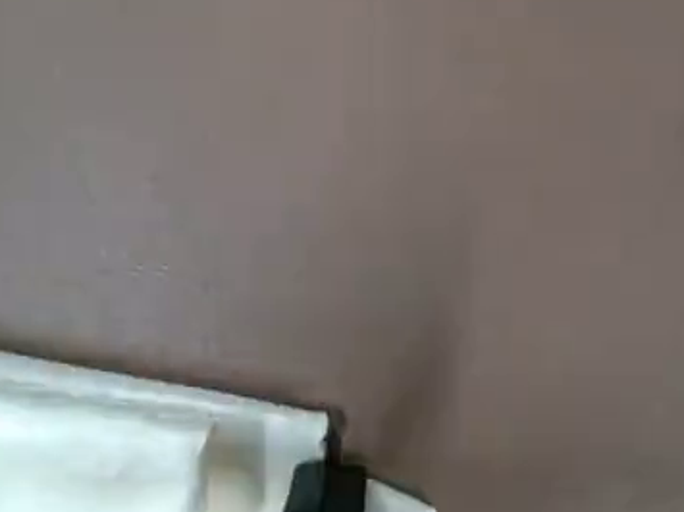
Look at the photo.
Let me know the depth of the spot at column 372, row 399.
15.3 cm.
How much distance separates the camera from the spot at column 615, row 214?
13.9 cm.
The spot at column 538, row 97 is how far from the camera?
13.9 cm.
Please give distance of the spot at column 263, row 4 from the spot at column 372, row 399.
8.3 cm.
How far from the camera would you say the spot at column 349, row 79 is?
14.7 cm.
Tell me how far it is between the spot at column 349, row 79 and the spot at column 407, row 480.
8.2 cm.
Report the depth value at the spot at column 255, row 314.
15.6 cm.
